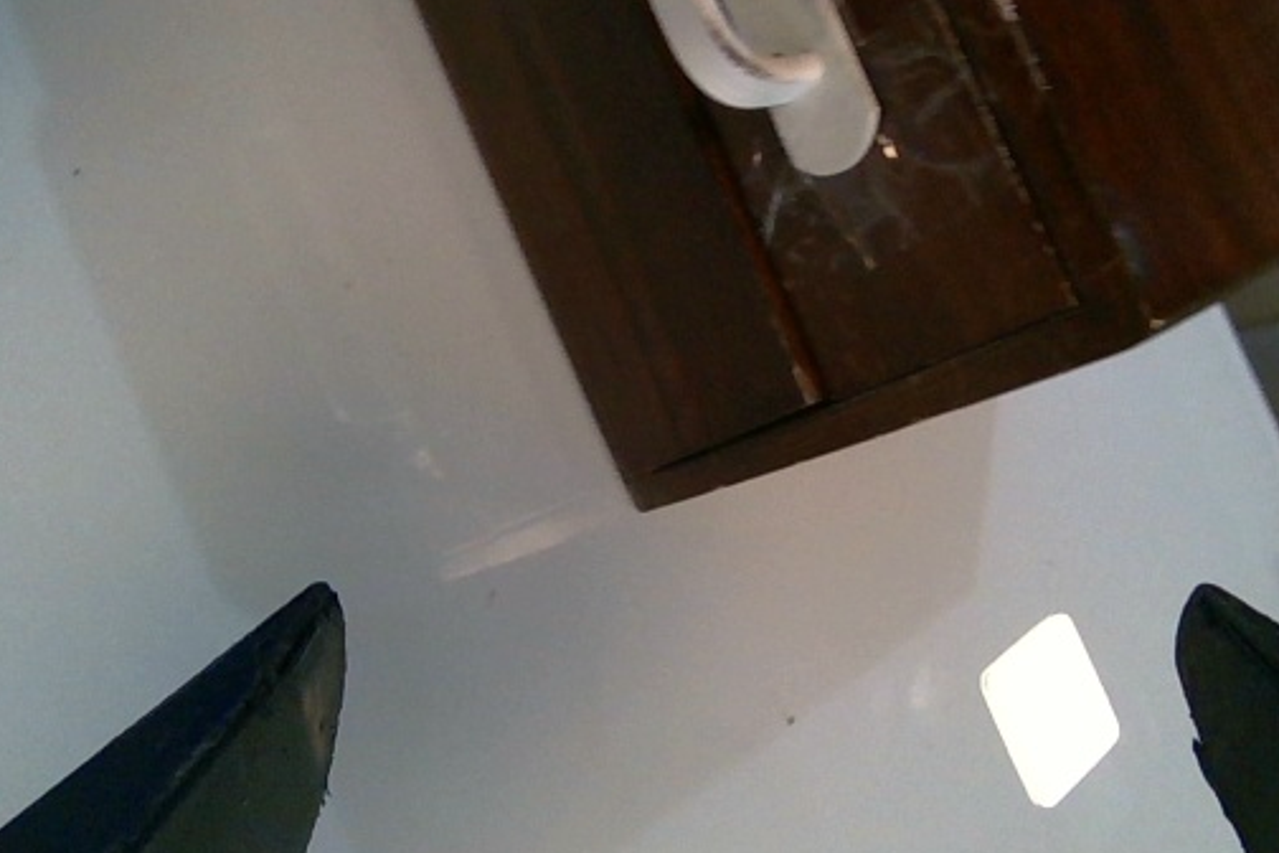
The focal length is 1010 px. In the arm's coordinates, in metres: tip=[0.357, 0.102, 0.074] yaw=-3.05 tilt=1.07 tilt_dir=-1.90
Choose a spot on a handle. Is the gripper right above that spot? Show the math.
Handle: at (742, 6)
Spot straight below the gripper: (167, 742)
Offset right in the picture: about 0.059 m
Offset up in the picture: about 0.165 m
Picture right, in the arm's axes = (cos(yaw), sin(yaw)) = (cos(-3.05), sin(-3.05)) = (-0.996, -0.091)
Picture up, in the arm's axes = (-sin(yaw), cos(yaw)) = (0.091, -0.996)
Move = offset right * picture right + offset up * picture up = 0.059 * (-0.996, -0.091) + 0.165 * (0.091, -0.996) = (-0.044, -0.170) m
Target = tip + move = (0.357, 0.102) + (-0.044, -0.170) = (0.313, -0.068) m
Distance to move = sqrt((-0.044)^2 + (-0.170)^2) = 0.176 m
Lined up (within 0.02 m)? 0.176 >= 0.02, so no
